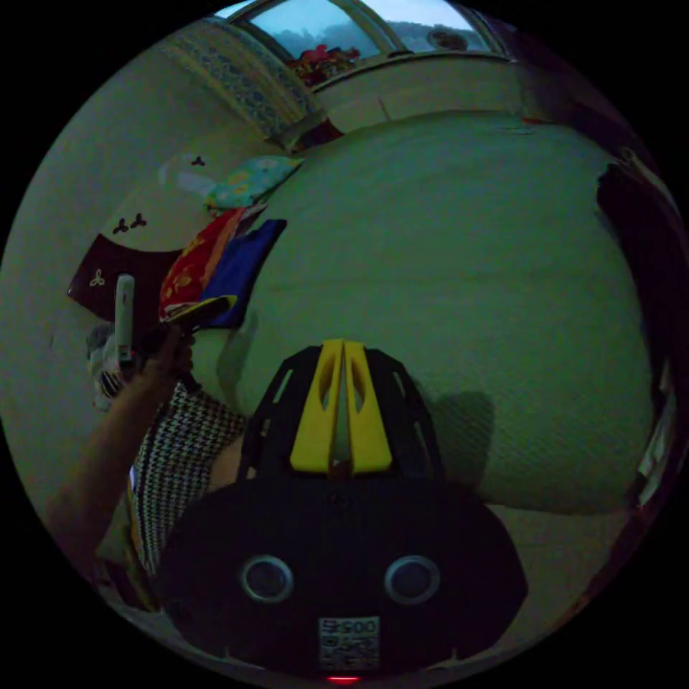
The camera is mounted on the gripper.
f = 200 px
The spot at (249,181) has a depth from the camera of 59.5 in.
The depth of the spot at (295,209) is 40.3 in.
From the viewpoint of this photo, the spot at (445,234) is 17.4 in away.
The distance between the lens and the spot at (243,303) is 32.9 in.
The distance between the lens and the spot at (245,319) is 30.9 in.
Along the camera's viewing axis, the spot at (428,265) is 16.8 in out.
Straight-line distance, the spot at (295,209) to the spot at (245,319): 29.7 in.
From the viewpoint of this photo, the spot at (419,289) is 16.2 in away.
